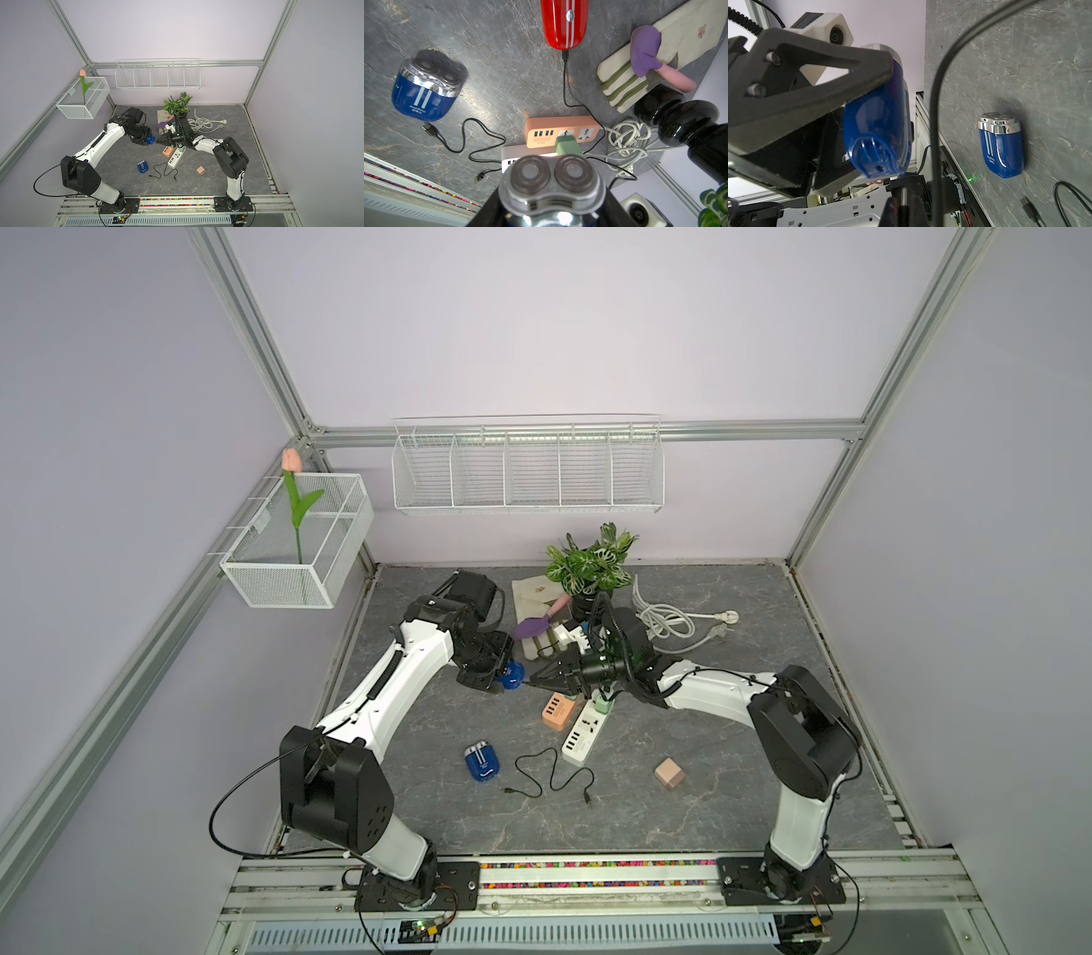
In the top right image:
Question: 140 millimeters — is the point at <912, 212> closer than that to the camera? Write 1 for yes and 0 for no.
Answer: 1

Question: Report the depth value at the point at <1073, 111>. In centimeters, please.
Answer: ~19 centimeters

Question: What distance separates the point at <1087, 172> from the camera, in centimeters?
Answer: ~19 centimeters

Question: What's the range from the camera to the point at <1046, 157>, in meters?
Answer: ~0.22 meters

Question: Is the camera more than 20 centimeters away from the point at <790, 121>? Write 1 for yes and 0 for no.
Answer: 0

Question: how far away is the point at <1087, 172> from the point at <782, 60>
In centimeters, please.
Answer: ~25 centimeters

